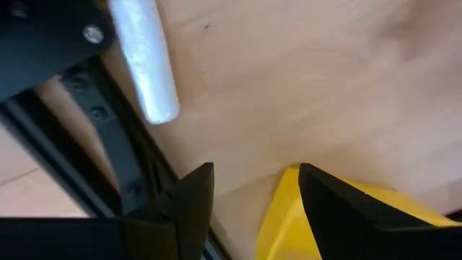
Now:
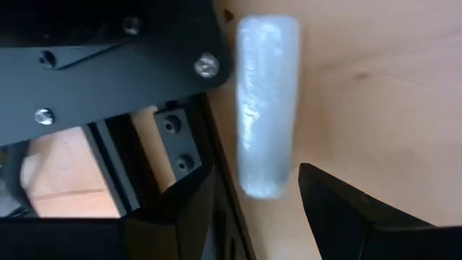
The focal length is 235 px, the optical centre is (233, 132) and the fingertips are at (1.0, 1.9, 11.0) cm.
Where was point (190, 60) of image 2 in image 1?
[78, 31]
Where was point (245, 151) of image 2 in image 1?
[141, 91]
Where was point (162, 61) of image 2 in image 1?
[55, 37]
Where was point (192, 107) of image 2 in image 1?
[91, 69]
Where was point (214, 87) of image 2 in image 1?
[102, 49]
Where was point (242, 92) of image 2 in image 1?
[126, 50]
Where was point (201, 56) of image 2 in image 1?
[85, 27]
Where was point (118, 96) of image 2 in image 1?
[21, 72]
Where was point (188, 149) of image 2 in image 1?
[98, 102]
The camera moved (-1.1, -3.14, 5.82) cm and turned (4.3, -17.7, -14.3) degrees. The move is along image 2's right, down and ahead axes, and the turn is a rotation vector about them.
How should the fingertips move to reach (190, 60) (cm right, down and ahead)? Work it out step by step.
Match in image 1: (78, 31)
Lens distortion: small, but the parallax is too slight for a reliable depth
Depth by eye ≈ 10.6 cm
Right of the camera = (x − centre x) × depth ÷ focal length = (190 − 233) × 10.6 ÷ 235 = -1.9 cm
Down from the camera = (y − centre y) × depth ÷ focal length = (60 − 132) × 10.6 ÷ 235 = -3.2 cm
From the fingertips = (right, down, depth) − fingertips = (-1.9, -3.2, 10.6) − (1.0, 1.9, 11.0) = (-2.9, -5.1, -0.4) cm
Between the fingers? no
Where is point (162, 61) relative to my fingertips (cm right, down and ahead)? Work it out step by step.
Match in image 1: (55, 37)
Lens distortion: small, but the parallax is too slight for a reliable depth
Depth by eye ≈ 10.8 cm
Right of the camera = (x − centre x) × depth ÷ focal length = (162 − 233) × 10.8 ÷ 235 = -3.3 cm
Down from the camera = (y − centre y) × depth ÷ focal length = (61 − 132) × 10.8 ÷ 235 = -3.3 cm
From the fingertips = (right, down, depth) − fingertips = (-3.3, -3.3, 10.8) − (1.0, 1.9, 11.0) = (-4.3, -5.2, -0.2) cm
Between the fingers? no
